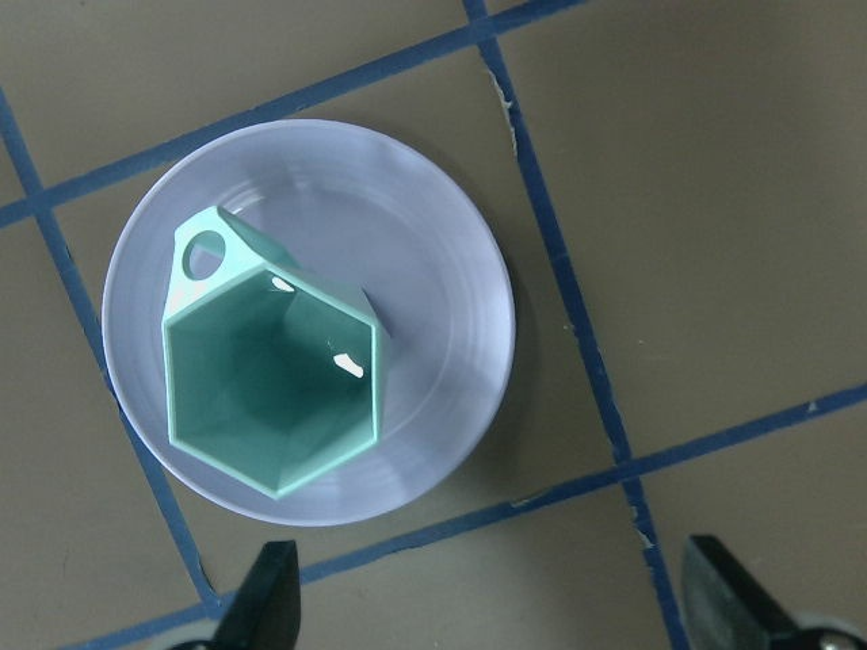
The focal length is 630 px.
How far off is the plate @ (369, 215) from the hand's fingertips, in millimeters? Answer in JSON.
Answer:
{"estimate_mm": 200}
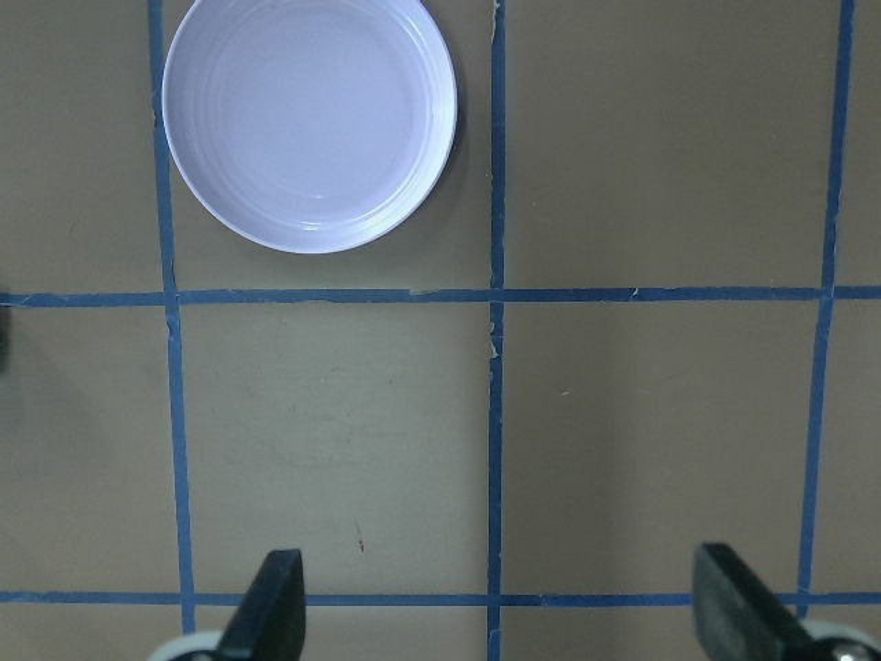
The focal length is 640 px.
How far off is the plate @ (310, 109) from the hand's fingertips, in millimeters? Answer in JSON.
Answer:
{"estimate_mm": 381}
